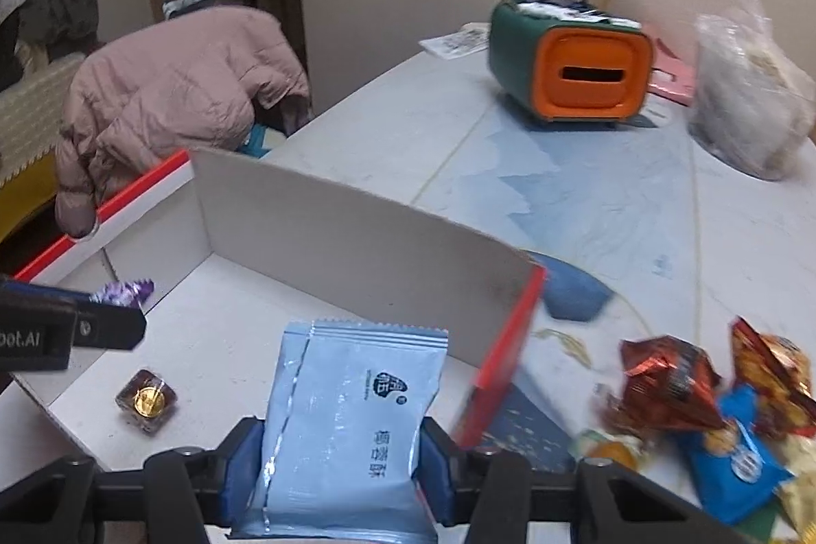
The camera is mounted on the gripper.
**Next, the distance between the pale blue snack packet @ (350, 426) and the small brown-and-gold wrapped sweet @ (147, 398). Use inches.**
Roughly 8.5 in.

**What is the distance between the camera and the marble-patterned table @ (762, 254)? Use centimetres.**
That's 41.1 cm.

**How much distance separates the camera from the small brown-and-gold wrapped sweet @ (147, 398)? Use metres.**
Roughly 0.312 m.

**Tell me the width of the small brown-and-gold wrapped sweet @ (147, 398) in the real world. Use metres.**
Just about 0.036 m.

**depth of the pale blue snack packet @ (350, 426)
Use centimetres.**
Looks like 13.9 cm.

